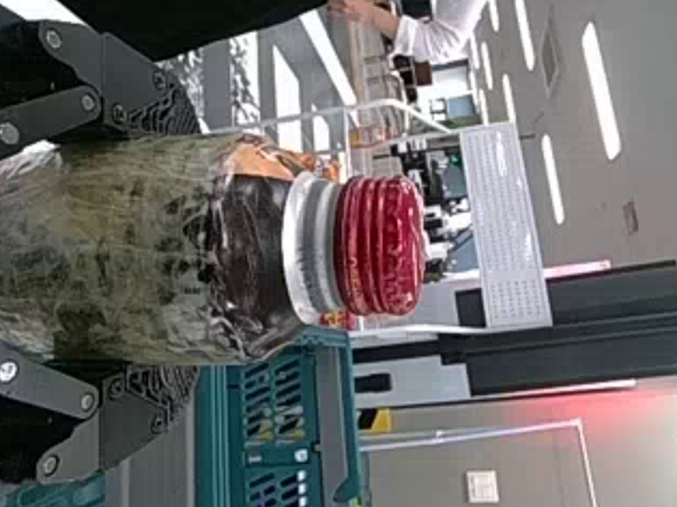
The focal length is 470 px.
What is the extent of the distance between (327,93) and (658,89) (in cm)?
360.0

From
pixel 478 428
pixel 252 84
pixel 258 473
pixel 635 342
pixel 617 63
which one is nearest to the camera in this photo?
pixel 258 473

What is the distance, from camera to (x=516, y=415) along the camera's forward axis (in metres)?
2.003

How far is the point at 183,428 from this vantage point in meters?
0.250

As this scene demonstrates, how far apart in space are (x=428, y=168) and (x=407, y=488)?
717.1cm

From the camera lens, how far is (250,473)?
52.8 cm

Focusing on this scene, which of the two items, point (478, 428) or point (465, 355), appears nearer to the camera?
point (465, 355)

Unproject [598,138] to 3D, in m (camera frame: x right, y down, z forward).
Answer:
(2.524, -1.117, 4.319)

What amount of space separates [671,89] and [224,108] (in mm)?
2992

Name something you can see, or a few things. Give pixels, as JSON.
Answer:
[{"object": "upright bottle", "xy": [132, 254]}]

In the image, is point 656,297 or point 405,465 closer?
point 656,297

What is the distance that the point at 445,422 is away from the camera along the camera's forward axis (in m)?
2.086

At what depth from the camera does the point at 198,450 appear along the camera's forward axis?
25.2 cm

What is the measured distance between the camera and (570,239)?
5.282 metres

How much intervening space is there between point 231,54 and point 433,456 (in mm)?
2481

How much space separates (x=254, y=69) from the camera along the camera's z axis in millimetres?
3277

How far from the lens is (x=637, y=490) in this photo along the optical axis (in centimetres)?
181.1

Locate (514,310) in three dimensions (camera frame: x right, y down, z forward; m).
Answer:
(0.538, 0.174, 1.385)
